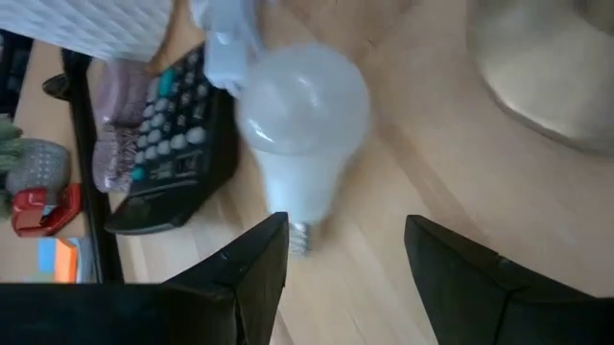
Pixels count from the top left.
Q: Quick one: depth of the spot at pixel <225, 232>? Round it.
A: Close to 21 centimeters.
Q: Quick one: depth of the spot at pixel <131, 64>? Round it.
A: Close to 28 centimeters.
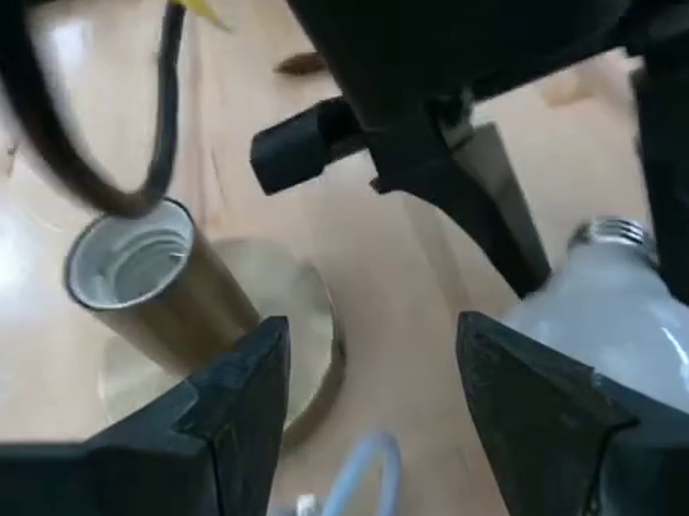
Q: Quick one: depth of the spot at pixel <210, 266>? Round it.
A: Close to 15 centimeters.
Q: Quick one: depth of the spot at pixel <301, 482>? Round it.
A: Close to 16 centimeters.
